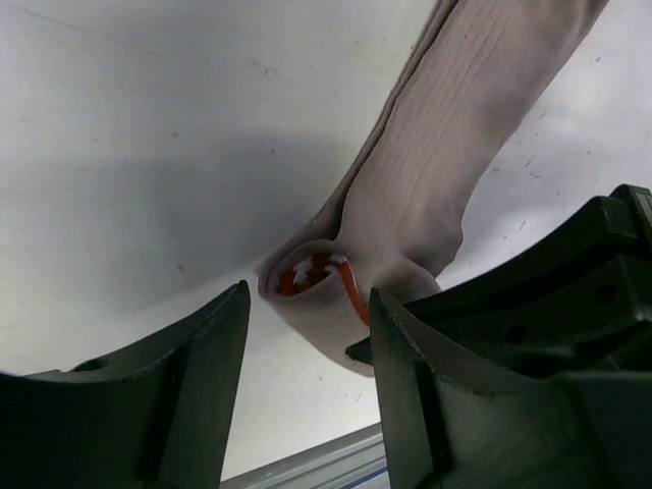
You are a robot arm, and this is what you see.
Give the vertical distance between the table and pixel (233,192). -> 0.0 cm
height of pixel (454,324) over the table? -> 5.7 cm
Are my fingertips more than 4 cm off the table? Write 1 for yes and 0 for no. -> 0
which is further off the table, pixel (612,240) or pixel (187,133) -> pixel (612,240)
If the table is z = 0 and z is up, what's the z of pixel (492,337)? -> 7.3 cm
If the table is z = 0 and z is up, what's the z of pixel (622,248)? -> 8.6 cm
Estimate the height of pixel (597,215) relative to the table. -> 7.4 cm
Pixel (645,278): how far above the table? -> 9.9 cm
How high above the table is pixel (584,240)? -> 7.6 cm
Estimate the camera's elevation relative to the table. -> 12.7 cm
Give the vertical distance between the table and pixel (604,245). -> 8.2 cm
